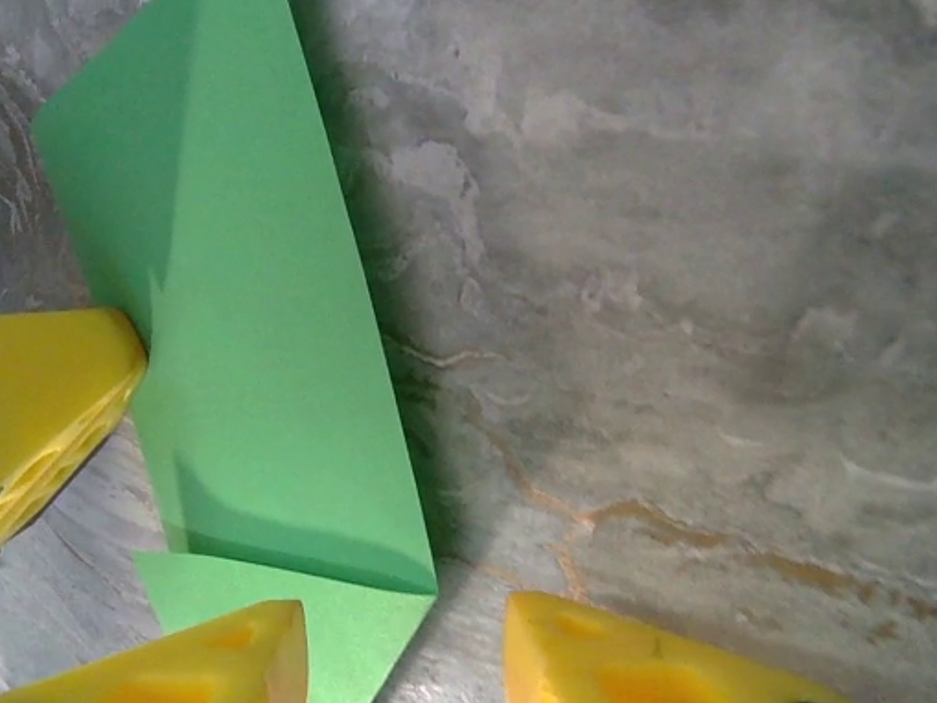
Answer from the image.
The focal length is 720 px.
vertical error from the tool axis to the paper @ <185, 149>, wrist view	up: 51 mm
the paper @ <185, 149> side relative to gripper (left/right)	left
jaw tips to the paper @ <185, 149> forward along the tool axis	60 mm
